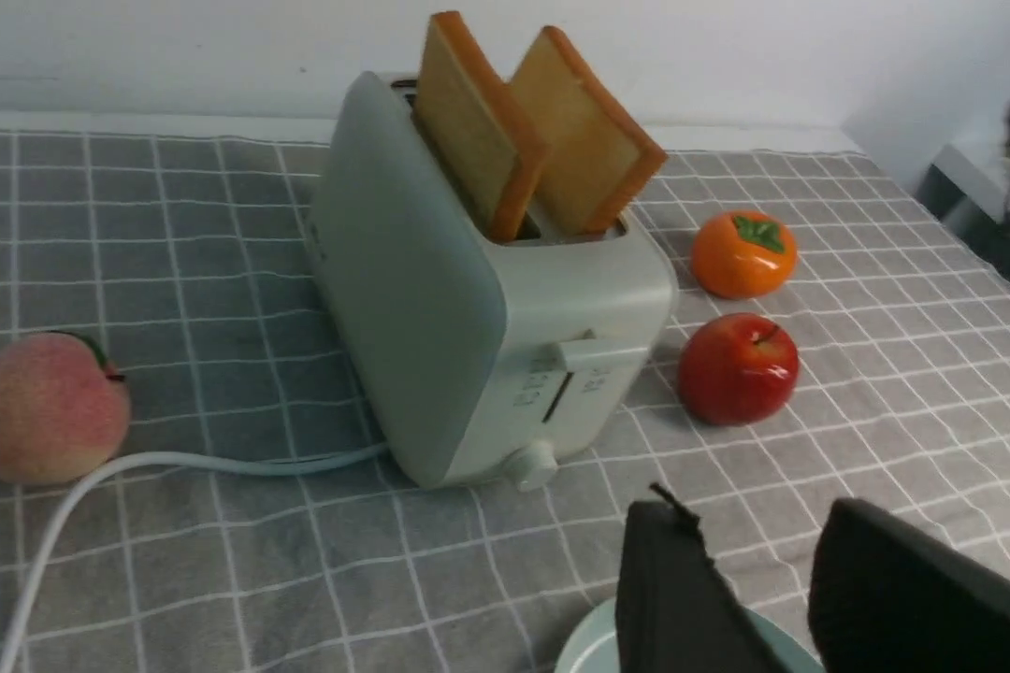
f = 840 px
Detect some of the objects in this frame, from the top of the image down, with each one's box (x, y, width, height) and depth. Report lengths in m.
1. bread slice: [413, 11, 137, 232], 0.409 m
2. bread slice: [509, 26, 157, 209], 0.431 m
3. orange tomato: [691, 211, 106, 88], 0.686 m
4. red apple: [678, 313, 122, 112], 0.569 m

